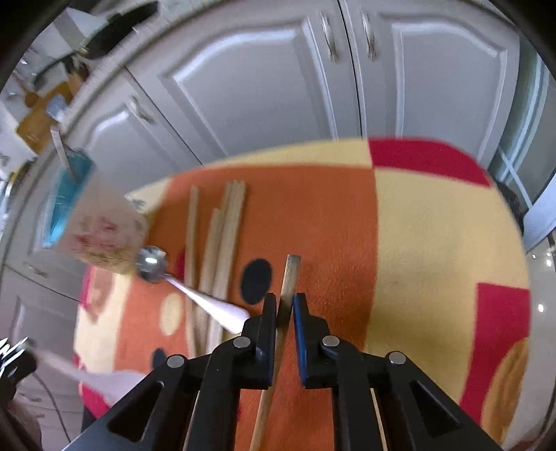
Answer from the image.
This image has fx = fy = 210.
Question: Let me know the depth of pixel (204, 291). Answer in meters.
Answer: 0.172 m

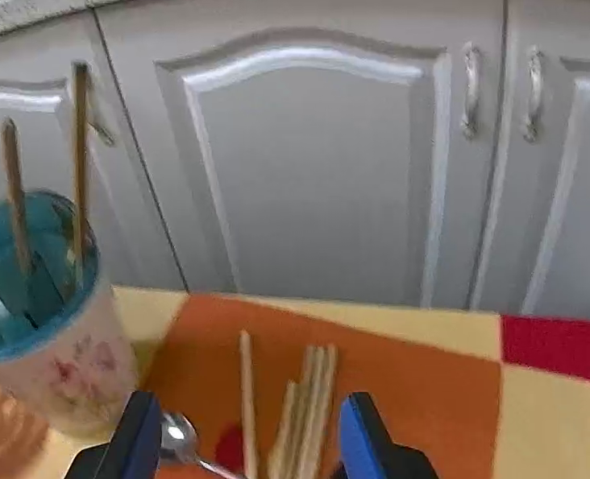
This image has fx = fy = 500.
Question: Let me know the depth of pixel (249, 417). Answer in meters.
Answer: 0.321 m

